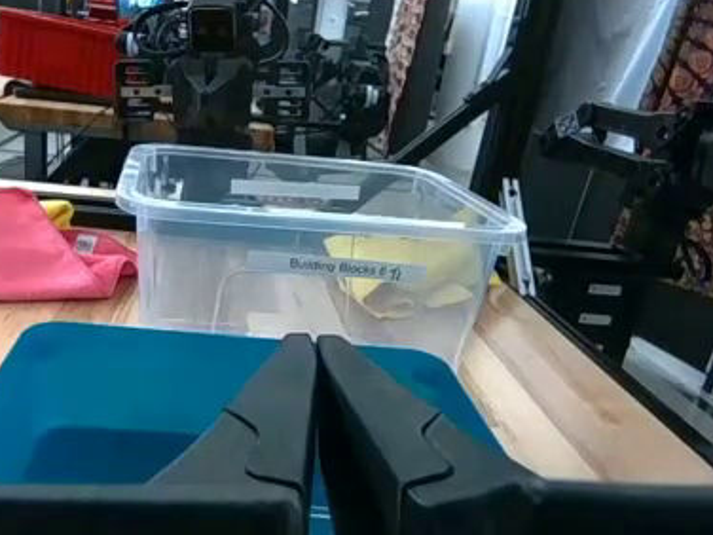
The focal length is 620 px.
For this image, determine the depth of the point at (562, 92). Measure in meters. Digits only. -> 3.419
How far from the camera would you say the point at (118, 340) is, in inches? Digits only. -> 14.1
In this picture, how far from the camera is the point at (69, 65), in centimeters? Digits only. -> 188.9
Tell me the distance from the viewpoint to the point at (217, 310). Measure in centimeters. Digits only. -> 37.9
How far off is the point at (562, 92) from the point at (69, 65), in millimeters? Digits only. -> 2540
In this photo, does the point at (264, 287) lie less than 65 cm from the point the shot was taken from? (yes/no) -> Yes
